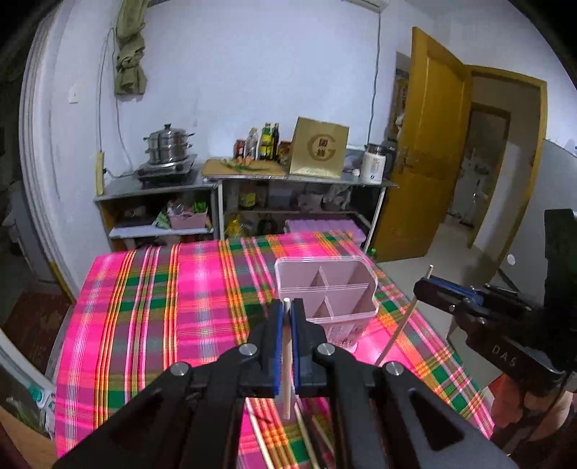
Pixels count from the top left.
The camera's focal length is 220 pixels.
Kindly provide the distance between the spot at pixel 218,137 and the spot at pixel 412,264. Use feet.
About 6.3 ft.
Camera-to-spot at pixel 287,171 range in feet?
About 3.9 ft.
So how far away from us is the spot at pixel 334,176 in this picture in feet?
About 3.9 ft.
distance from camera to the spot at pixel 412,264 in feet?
About 6.0 ft.
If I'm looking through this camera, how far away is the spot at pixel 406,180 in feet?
About 4.5 ft.
